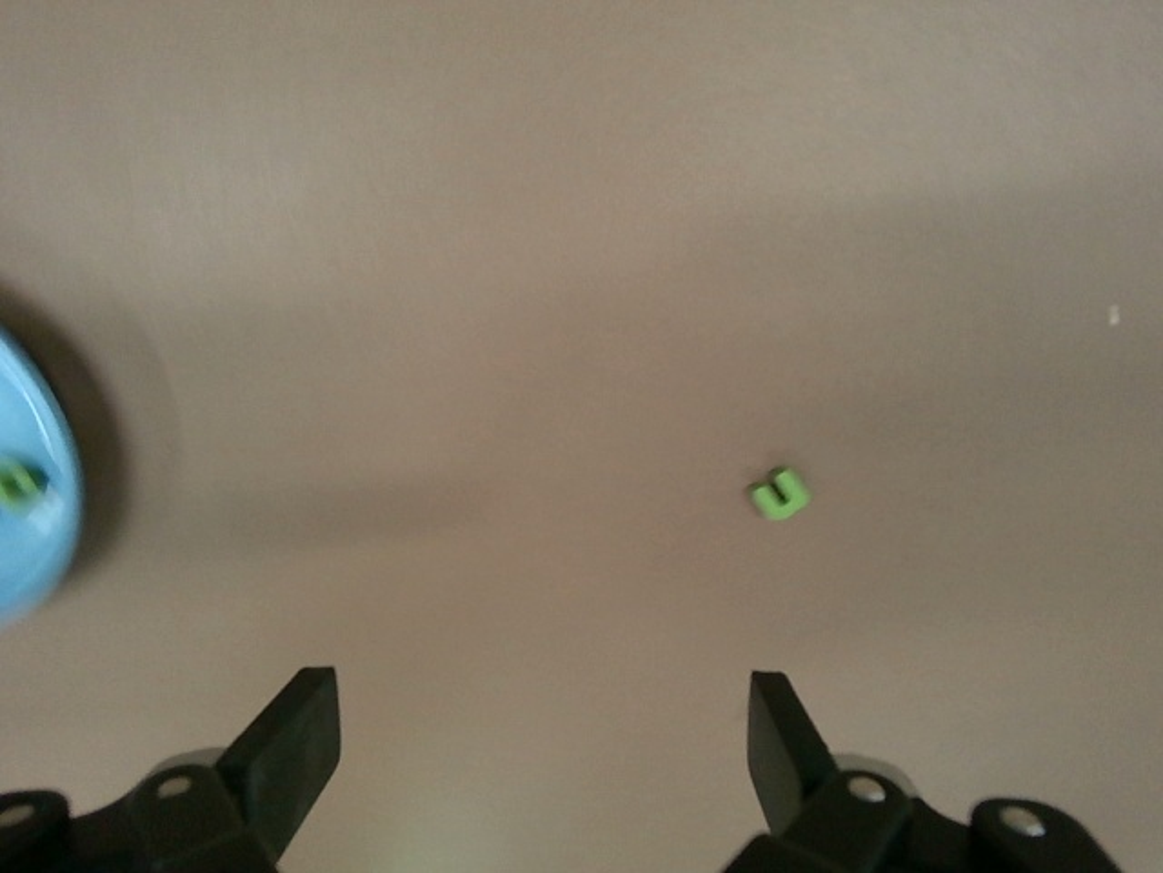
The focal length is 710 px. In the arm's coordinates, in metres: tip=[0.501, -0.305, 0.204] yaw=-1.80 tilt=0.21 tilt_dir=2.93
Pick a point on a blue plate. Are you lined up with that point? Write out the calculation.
Blue plate: at (42, 486)
Where the gripper would land: (564, 442)
Gap right in the image ≈ -0.272 m
Gap up in the image ≈ -0.014 m
Image right, in the arm's axes = (cos(yaw), sin(yaw)) = (cos(-1.80), sin(-1.80)) = (-0.227, -0.974)
Image up, in the arm's axes = (-sin(yaw), cos(yaw)) = (0.974, -0.227)
Move = gap right × image right + gap up × image up = -0.272 × (-0.227, -0.974) + (-0.014) × (0.974, -0.227) = (0.048, 0.268) m
Goal = tip + move = (0.501, -0.305) + (0.048, 0.268) = (0.549, -0.037) m
Length of the move = √(0.048² + 0.268²) = 0.272 m
Lined up (within 0.02 m)? 0.272 ≥ 0.02, so no
